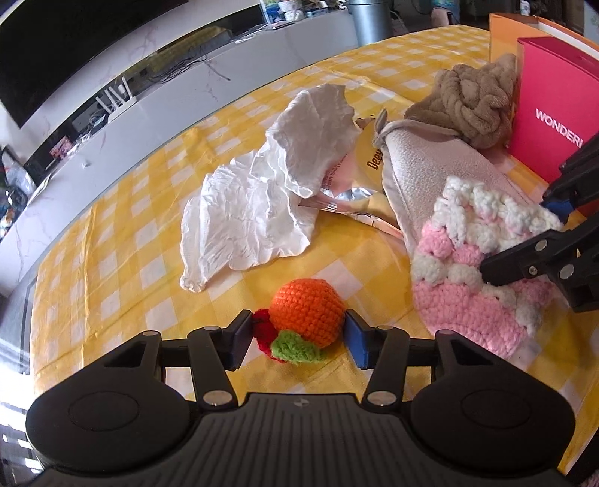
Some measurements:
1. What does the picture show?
A black gripper is at a small crocheted item on a checked tablecloth, with crumpled white material, a shiny packet, knitted and cloth items, and boxes nearby, while another black gripper reaches in from the right.
2. is the orange crochet ball at (307, 310) behind the foil packet at (359, 183) depth-wise
Yes or no?
no
3. Hey, which is nearer the camera, the point at (262, 319) or the yellow checked tablecloth at (112, 239)?
the point at (262, 319)
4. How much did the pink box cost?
The photo can't show what the box cost.
